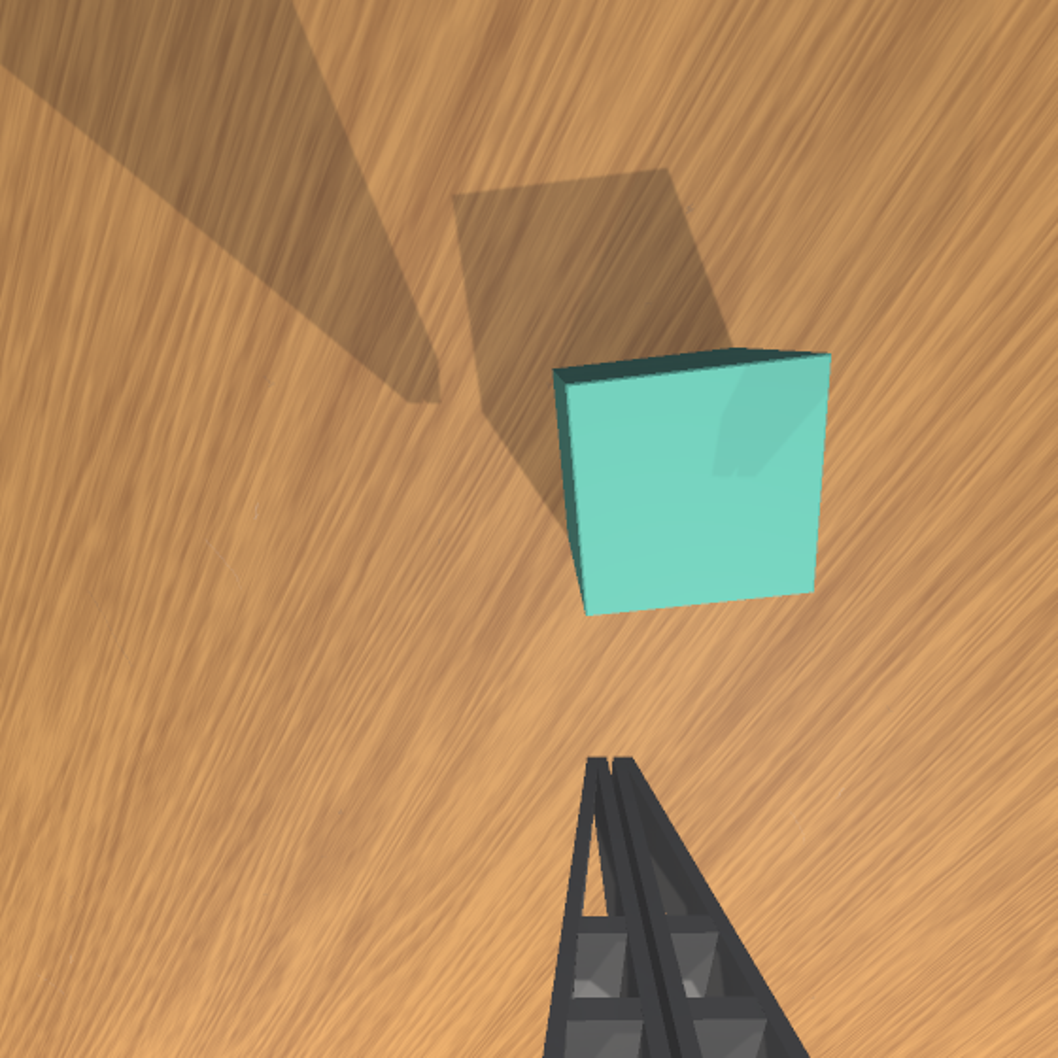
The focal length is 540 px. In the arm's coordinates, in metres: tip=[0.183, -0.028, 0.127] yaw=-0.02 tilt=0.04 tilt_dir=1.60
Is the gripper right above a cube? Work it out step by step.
Cube: at (692, 475)
Where the gripper would land: (570, 583)
Offset right in the image ≈ 0.016 m
Offset up in the image ≈ 0.041 m
Image right, in the arm's axes = (cos(yaw), sin(yaw)) = (cos(-0.02), sin(-0.02)) = (1.000, -0.020)
Image up, in the arm's axes = (-sin(yaw), cos(yaw)) = (0.020, 1.000)
Move = offset right * image right + offset up * image up = 0.016 * (1.000, -0.020) + 0.041 * (0.020, 1.000) = (0.017, 0.041) m
New position = tip + move = (0.183, -0.028) + (0.017, 0.041) = (0.200, 0.013) m
Length of the move = sqrt(0.017^2 + 0.041^2) = 0.044 m
Lined up (within 0.02 m)? 0.044 >= 0.02, so no
